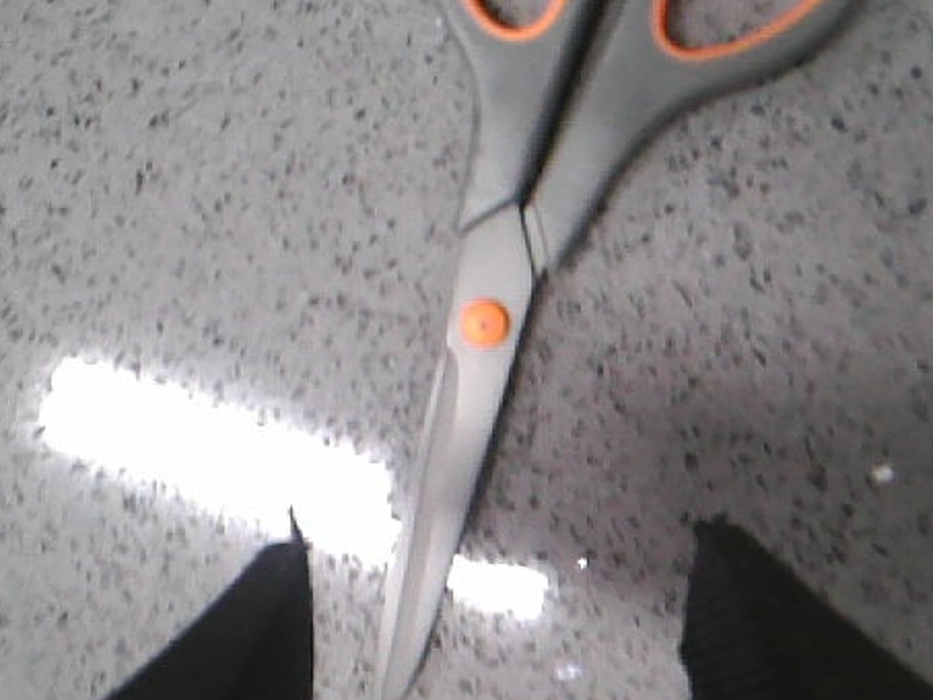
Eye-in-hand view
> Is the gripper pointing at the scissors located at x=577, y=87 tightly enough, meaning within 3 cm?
no
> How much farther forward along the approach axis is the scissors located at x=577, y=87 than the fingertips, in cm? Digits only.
10.5
